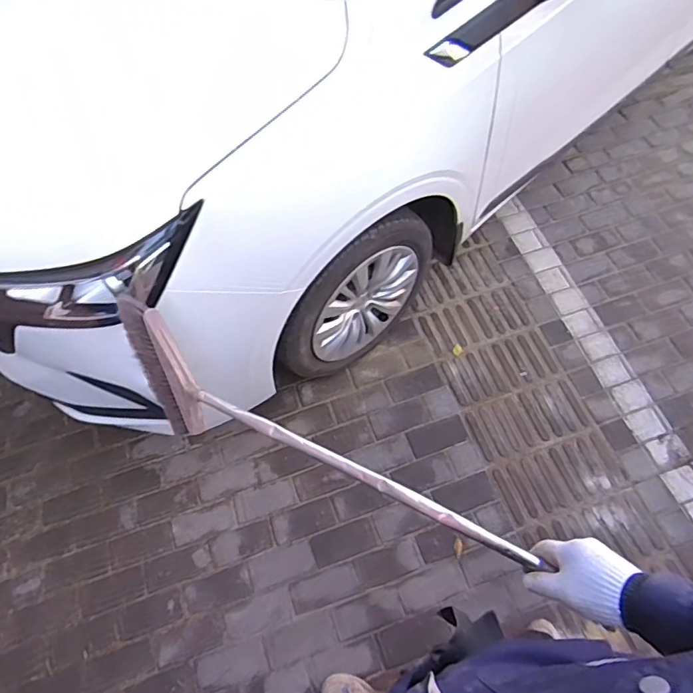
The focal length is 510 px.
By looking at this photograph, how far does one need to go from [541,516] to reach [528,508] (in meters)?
0.040

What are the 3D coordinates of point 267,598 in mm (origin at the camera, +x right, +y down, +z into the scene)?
(-225, 719, 1449)

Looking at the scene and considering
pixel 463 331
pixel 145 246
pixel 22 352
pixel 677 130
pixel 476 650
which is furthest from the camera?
pixel 677 130

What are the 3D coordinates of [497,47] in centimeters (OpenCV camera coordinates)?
(33.8, -66.7, 113.2)

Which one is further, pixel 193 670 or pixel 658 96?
pixel 658 96

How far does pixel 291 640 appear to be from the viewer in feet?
4.558

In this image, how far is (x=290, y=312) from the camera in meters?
1.264

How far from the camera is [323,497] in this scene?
5.150ft

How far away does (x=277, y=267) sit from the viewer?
1124mm

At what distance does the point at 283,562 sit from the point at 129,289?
944 millimetres

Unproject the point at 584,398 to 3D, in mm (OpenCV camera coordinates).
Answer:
(767, 166, 1637)

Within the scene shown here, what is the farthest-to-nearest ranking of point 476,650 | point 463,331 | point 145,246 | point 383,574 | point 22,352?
point 463,331 > point 383,574 > point 22,352 > point 145,246 > point 476,650

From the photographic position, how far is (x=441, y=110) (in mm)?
1172

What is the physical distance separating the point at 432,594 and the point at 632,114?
6.775ft

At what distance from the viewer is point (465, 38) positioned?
1062 mm

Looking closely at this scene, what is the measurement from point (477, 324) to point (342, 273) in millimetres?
667

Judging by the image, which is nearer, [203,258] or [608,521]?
[203,258]

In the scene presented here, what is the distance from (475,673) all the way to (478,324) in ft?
4.833

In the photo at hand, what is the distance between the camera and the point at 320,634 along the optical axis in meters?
1.390

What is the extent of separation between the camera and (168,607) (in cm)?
145.4

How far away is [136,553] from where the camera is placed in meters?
1.529

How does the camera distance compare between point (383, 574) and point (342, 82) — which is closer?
point (342, 82)

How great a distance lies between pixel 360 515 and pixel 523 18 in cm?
135.5
